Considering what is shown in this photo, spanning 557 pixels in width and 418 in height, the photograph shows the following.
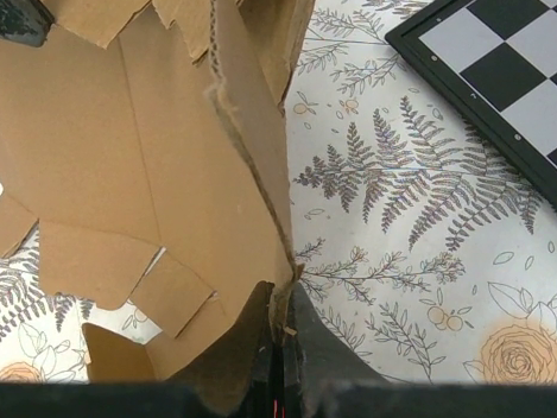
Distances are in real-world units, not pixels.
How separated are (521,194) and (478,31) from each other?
4.09 inches

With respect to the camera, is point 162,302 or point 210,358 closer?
point 210,358

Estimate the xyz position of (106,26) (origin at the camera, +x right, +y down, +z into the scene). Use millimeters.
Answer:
(-58, -61, 175)

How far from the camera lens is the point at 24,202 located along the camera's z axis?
33.6cm

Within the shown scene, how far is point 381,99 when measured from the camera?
0.335 meters

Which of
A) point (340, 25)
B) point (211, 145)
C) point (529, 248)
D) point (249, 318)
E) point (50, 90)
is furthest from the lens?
point (340, 25)

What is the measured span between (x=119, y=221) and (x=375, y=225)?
0.156 m

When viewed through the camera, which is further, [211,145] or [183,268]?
[183,268]

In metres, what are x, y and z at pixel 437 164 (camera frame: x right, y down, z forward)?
(0.096, -0.027, 0.310)

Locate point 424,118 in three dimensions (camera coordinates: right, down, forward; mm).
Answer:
(92, -57, 324)

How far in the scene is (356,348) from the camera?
0.279 m

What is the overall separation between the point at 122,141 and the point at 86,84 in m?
0.034

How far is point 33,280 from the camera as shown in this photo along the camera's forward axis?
33.3cm

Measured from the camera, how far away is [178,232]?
11.79 inches

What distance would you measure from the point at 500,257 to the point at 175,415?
0.927 feet

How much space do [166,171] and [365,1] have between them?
20.0 centimetres

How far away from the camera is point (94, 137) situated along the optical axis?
0.898ft

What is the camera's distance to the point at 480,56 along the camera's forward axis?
30.9 cm

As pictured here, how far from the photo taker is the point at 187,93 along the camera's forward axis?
0.222m

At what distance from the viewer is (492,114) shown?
0.962 feet

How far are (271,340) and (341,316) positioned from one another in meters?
0.193

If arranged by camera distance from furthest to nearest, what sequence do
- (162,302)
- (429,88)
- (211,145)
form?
(429,88) > (162,302) > (211,145)
